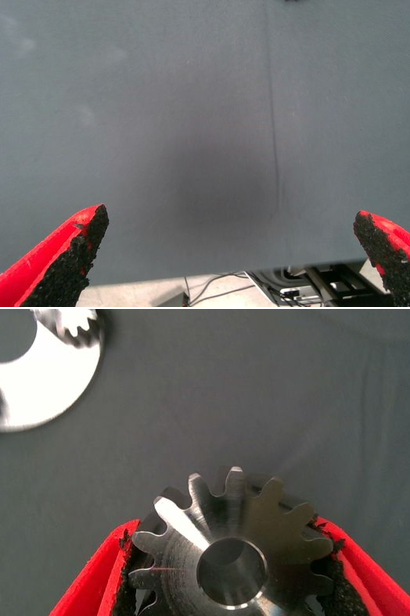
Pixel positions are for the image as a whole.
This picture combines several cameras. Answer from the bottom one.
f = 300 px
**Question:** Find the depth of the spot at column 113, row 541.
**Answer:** 8.0 centimetres

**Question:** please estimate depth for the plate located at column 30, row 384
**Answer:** 20.2 centimetres

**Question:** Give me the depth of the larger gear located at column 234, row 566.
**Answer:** 7.7 centimetres

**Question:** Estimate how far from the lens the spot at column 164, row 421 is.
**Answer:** 22.3 centimetres

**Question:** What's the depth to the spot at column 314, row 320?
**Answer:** 23.1 centimetres

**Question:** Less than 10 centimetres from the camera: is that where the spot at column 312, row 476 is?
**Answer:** Nope

